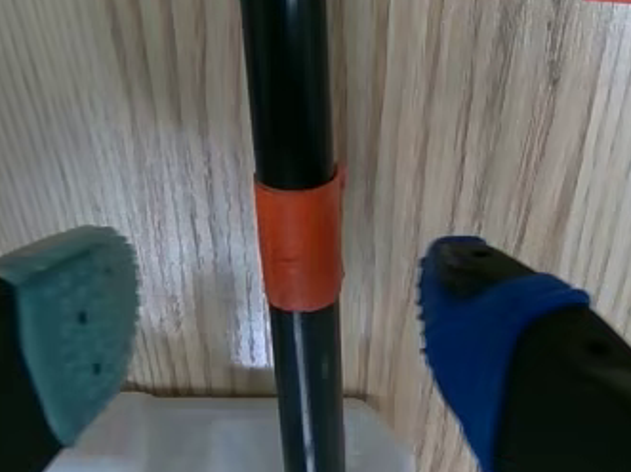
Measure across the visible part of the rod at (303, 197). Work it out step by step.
Actual span ≈ 1.3 cm
Opposite edges: (256, 200), (340, 196)
Span in the image = √((340 − 256)² + (200 − 196)²) = 84 px
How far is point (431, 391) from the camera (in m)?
0.17
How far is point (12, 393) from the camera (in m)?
0.10
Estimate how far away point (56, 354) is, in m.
0.11
